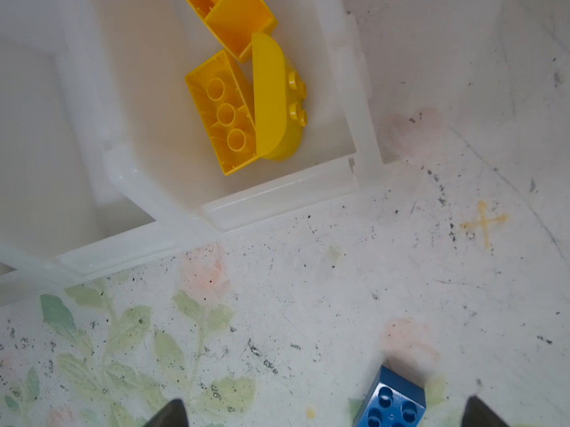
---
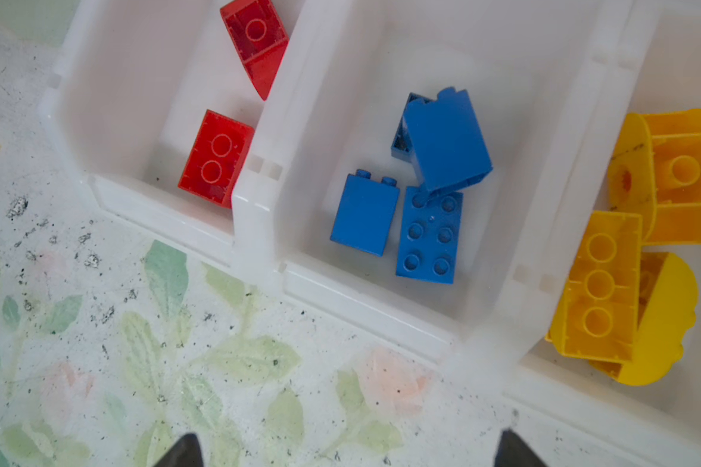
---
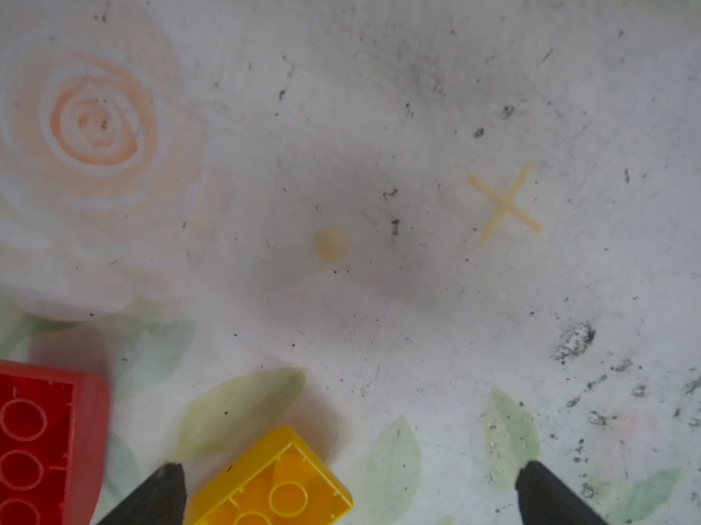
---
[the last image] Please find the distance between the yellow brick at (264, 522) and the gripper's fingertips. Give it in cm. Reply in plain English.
About 4.8 cm.
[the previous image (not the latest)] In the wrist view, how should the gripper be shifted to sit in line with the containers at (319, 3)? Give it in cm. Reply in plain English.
Shift 1.5 cm to the left and 8.9 cm up.
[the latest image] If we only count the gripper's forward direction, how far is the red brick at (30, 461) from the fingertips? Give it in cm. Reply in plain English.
I'd say 1.5 cm.
